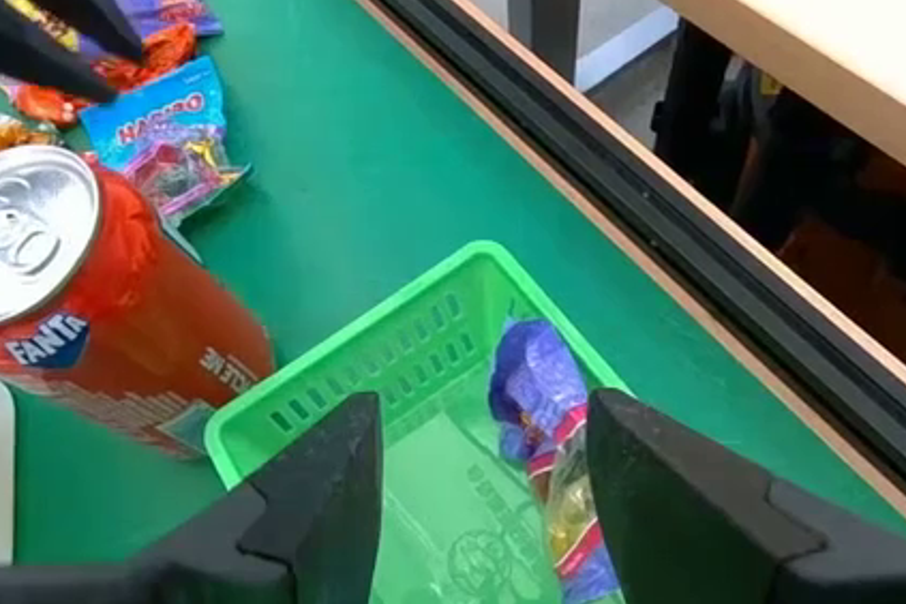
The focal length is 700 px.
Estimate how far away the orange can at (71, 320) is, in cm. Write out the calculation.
Actual span ≈ 5.6 cm
Endpoints: (11, 381), (162, 230)
Span in the image = √((162 - 11)² + (381 - 230)²) = 214 px
Distance from the camera = focal length × actual span / span in the image = 700 × 5.6 / 214 = 18.3 cm
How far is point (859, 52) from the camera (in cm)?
28.0
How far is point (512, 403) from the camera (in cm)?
22.2
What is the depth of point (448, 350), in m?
0.253
